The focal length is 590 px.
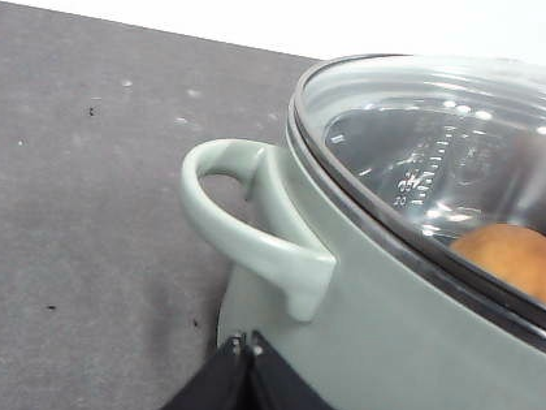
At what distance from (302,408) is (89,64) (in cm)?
55.1

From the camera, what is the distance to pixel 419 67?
296 millimetres

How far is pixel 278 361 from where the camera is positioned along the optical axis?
0.366 ft

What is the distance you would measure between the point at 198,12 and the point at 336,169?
0.625 metres

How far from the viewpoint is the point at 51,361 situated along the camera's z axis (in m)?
0.261

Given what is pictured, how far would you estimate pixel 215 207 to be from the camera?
0.547 feet

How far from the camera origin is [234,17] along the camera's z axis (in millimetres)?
756

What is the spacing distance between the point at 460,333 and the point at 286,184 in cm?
7.1

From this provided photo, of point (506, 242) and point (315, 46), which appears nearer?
point (506, 242)

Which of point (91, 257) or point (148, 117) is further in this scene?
point (148, 117)

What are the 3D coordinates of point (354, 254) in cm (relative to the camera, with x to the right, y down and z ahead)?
(2.2, 1.3, 15.8)

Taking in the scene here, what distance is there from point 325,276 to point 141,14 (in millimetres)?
645

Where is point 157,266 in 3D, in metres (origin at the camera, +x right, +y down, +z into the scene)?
(-0.067, 0.036, 0.338)

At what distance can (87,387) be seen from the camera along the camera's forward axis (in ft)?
0.835

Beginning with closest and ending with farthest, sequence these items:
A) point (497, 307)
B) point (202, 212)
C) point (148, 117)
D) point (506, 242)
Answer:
1. point (497, 307)
2. point (202, 212)
3. point (506, 242)
4. point (148, 117)

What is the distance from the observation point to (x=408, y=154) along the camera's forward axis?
30.3cm

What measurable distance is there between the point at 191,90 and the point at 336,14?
281 mm

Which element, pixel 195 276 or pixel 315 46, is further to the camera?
pixel 315 46

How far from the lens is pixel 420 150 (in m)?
0.306

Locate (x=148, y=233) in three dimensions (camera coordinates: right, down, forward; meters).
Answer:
(-0.077, 0.018, 0.364)

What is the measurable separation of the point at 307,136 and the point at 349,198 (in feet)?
0.115

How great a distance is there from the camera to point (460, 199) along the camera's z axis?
1.061ft

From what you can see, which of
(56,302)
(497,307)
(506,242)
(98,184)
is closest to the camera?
(497,307)
